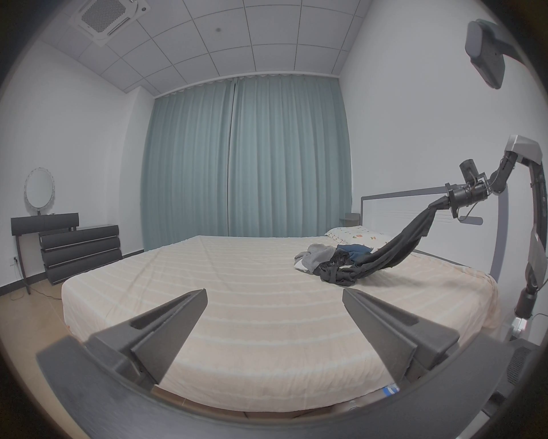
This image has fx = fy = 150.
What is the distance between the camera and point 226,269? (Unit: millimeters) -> Around 722mm.
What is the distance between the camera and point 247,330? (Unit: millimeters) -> Around 330mm.
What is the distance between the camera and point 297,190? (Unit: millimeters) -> Around 1907mm.
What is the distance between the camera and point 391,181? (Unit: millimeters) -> Around 1081mm.
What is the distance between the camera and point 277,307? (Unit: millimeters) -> Around 437mm.
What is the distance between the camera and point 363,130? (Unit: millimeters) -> Around 1433mm.
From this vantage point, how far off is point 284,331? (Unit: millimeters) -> Around 327mm.
